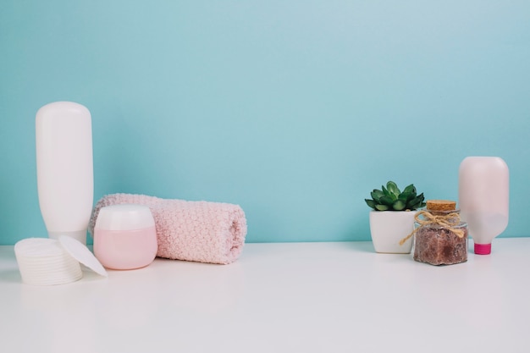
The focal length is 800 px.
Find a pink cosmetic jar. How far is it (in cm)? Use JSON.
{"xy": [125, 237], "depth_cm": 76.5}
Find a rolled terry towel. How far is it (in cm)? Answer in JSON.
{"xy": [189, 228], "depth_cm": 79.7}
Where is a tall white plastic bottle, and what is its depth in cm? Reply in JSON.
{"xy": [64, 168], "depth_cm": 78.8}
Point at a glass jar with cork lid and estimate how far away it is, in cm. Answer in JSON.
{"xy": [440, 234], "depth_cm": 78.3}
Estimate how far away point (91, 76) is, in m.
0.893
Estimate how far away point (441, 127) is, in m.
0.906
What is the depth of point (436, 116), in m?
0.906
